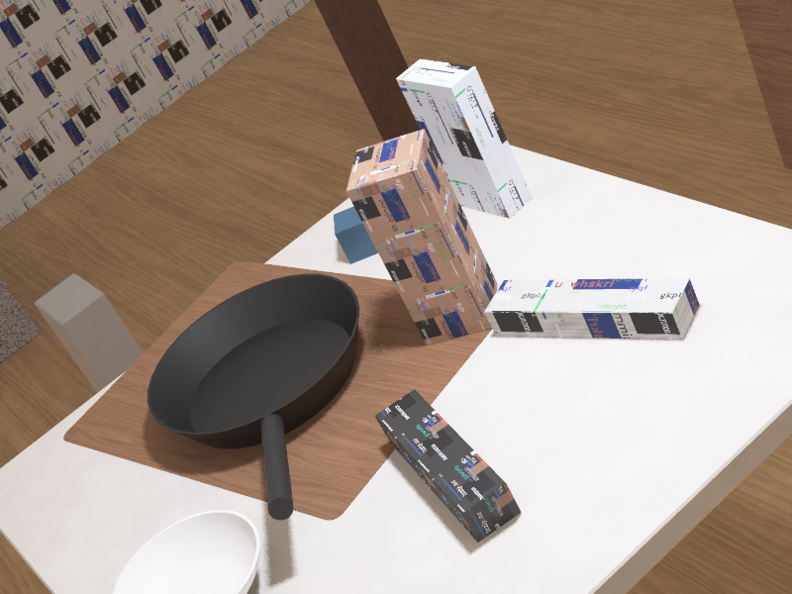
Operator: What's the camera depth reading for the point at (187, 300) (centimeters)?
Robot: Roughly 349 cm
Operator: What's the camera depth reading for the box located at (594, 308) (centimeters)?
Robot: Roughly 130 cm
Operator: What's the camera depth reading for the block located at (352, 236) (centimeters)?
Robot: Roughly 158 cm
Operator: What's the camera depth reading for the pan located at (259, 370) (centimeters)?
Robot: Roughly 150 cm
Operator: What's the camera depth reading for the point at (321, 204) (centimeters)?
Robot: Roughly 359 cm
